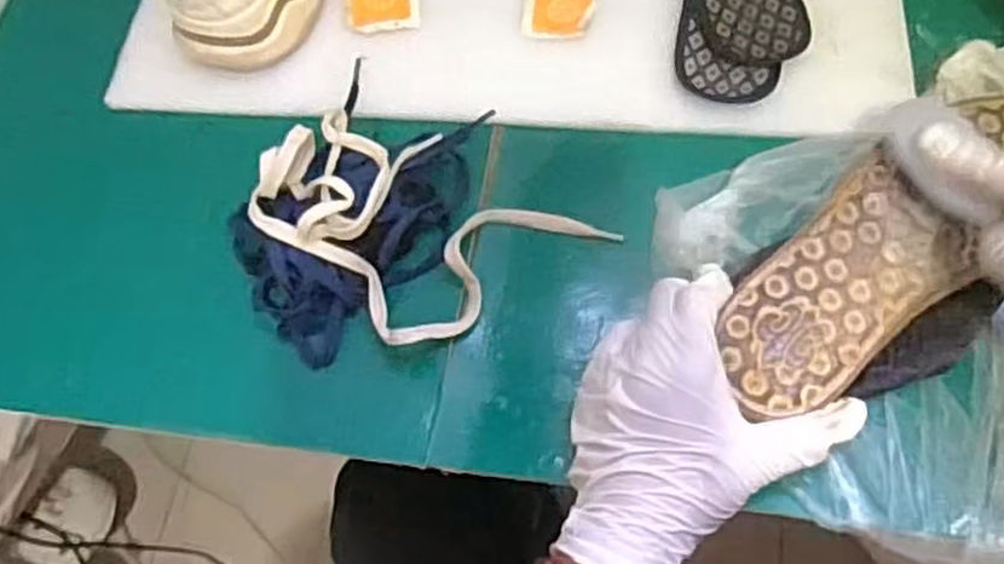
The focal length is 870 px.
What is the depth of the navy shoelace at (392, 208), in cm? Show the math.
Opposite edges: (271, 325), (487, 115)
Actual span ≈ 17.5 cm
Span in pixels = sqrt((487 - 271)^2 + (325 - 115)^2) = 301 px
Distance from the camera = focal length * actual span / span in pixels = 870 * 17.5 / 301 = 50.6 cm
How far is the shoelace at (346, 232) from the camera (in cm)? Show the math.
Opposite edges: (245, 211), (621, 239)
Actual span ≈ 21.1 cm
Span in pixels = sqrt((621 - 245)^2 + (239 - 211)^2) = 377 px
Distance from the camera = focal length * actual span / span in pixels = 870 * 21.1 / 377 = 48.7 cm
